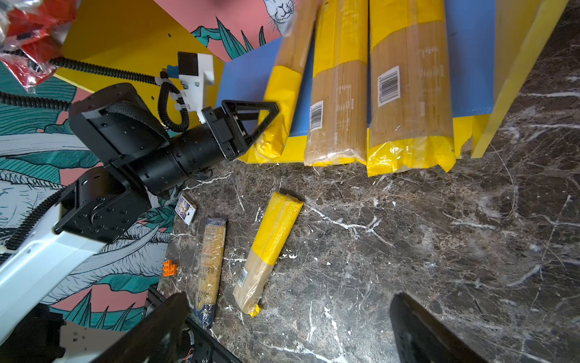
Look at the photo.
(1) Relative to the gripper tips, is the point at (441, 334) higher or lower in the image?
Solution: lower
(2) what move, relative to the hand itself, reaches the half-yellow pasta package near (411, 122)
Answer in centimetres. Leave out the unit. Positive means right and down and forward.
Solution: 12.6, -4.9, 15.2
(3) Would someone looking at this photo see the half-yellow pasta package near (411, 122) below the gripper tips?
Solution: no
